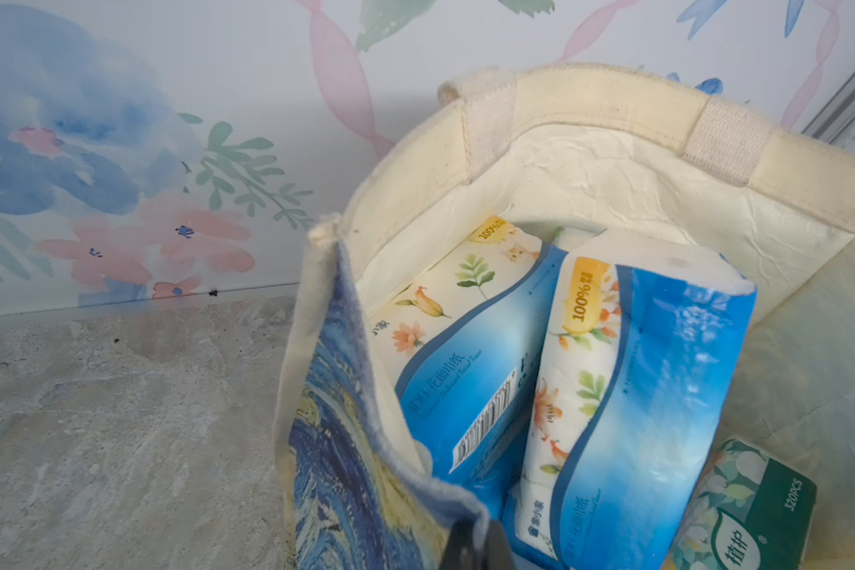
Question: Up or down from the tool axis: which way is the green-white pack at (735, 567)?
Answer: down

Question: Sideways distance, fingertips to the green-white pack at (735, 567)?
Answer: right: 13.6cm

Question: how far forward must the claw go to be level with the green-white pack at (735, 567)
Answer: about 7.4cm

